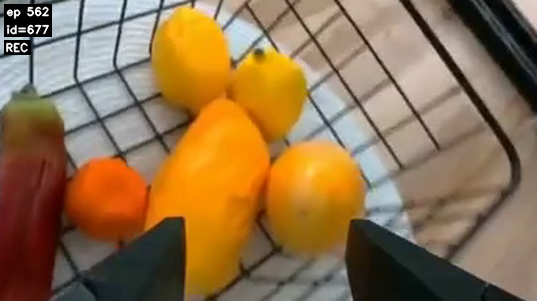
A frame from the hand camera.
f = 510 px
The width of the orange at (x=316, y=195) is 56 mm.
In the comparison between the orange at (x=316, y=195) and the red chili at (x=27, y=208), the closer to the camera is the red chili.
